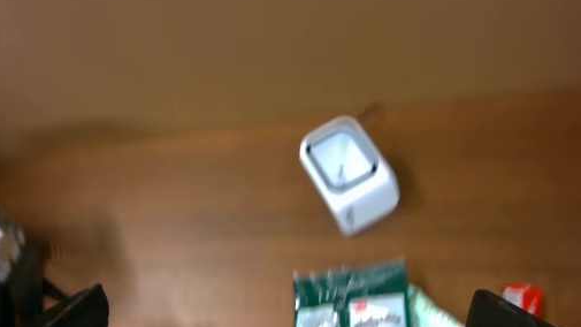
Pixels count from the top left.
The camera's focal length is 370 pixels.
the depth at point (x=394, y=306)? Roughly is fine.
It's roughly 39 centimetres from the lens.

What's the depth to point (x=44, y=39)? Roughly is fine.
Depth: 60 centimetres.

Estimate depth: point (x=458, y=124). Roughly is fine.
I'd say 56 centimetres.

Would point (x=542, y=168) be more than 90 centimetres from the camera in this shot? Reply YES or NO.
NO

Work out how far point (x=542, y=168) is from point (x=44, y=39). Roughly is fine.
That's roughly 76 centimetres.

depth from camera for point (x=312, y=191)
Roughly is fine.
It's 56 centimetres away.

